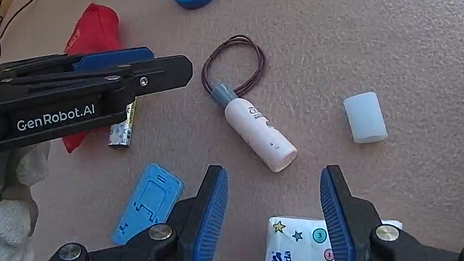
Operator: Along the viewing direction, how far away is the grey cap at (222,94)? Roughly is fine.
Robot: 21 cm
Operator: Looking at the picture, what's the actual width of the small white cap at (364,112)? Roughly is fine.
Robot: 2 cm
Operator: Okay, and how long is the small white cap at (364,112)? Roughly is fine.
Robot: 3 cm
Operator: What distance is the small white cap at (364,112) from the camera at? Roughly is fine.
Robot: 18 cm
